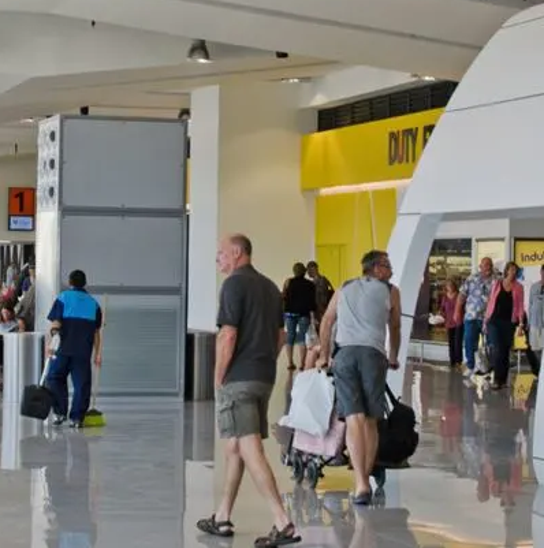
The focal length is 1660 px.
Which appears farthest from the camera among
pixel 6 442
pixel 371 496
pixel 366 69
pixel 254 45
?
pixel 366 69

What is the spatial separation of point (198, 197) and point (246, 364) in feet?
52.3

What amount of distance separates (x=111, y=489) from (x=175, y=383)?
8.04 m

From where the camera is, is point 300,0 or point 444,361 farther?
point 444,361

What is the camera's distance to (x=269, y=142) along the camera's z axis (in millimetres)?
25683

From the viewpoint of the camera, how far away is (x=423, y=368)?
1040 inches

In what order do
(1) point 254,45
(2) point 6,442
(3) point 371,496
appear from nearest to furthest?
(3) point 371,496 → (2) point 6,442 → (1) point 254,45

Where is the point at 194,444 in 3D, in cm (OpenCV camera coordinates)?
(-68, 150, 1472)

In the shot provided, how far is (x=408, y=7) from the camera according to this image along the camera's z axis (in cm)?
1589

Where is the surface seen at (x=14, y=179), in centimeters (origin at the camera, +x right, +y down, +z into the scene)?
(-716, -261, 4592)

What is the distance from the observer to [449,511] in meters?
10.9

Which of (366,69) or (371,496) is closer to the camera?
(371,496)

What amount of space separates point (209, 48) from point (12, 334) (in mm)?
4697

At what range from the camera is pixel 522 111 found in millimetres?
13844

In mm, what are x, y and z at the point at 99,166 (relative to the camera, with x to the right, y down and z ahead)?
(-2002, -1249, 19159)

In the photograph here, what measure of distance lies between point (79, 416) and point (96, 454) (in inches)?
83.5

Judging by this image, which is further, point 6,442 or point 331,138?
point 331,138

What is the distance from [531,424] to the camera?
17.1 meters

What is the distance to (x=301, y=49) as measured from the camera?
18638 millimetres

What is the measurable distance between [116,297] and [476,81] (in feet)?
19.7

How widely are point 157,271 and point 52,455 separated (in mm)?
5928

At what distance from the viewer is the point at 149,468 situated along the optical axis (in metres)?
13.0

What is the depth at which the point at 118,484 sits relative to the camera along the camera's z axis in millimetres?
11982
